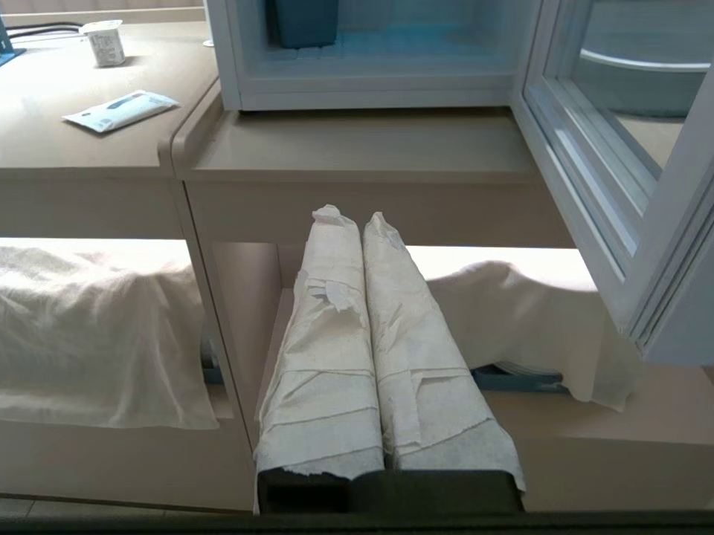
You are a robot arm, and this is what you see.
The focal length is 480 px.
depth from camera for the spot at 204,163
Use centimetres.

52.1 cm.

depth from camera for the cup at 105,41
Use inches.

30.7 in.

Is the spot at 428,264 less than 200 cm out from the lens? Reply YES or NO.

YES.

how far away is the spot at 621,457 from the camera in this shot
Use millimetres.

880 mm.

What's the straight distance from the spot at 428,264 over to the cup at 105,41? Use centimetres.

65.8 cm.

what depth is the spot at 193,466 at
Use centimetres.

95.1 cm.

